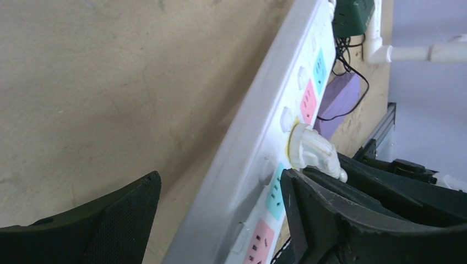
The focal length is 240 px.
Input: Suppose the lens faces south horizontally: is the plug more to the west or east of the image centre?
Output: west
Input: If you stood behind the camera looking the way it points, which hand would be on the side of the plug: left or right?
Output: right
